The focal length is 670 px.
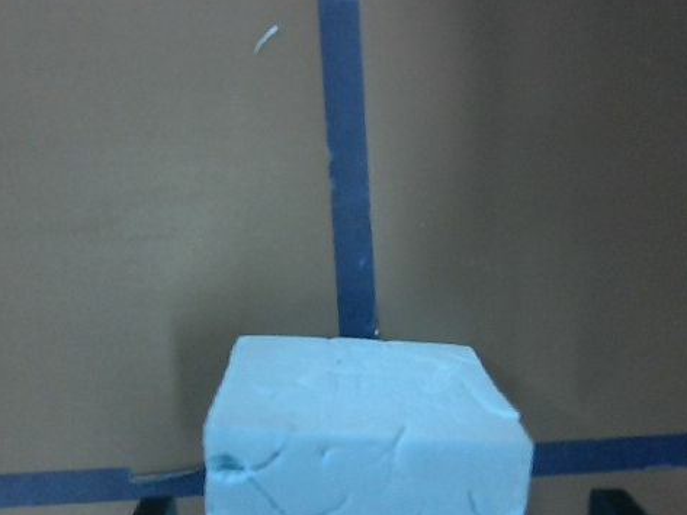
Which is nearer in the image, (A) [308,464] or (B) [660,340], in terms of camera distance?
(A) [308,464]

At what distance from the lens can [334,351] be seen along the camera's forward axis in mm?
166

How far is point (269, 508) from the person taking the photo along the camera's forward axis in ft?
0.394

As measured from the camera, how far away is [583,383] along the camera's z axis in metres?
0.182

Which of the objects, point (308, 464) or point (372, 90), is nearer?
point (308, 464)

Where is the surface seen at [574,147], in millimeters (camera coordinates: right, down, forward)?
(58, -28, 171)

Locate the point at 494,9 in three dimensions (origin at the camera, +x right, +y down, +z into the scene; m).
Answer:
(0.036, -0.060, 0.165)

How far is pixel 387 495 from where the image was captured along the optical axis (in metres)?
0.120

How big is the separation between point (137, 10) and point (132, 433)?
0.110m

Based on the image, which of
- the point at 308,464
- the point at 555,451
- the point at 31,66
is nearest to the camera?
the point at 308,464

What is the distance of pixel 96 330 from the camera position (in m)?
0.176

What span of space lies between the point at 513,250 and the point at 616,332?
1.41 inches

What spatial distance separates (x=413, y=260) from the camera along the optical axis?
0.574ft

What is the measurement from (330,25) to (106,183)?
0.225ft

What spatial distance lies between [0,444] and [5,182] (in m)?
0.072

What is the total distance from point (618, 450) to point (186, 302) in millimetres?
123

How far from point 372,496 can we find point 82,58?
0.405ft

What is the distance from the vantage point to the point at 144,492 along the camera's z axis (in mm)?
185

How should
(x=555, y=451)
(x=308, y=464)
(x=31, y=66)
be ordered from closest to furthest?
(x=308, y=464) < (x=31, y=66) < (x=555, y=451)

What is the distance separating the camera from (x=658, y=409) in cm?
18.3

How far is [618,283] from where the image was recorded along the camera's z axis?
177 millimetres

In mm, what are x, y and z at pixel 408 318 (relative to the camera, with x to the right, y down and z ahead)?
(17, 16, 177)

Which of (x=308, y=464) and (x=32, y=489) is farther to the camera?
(x=32, y=489)
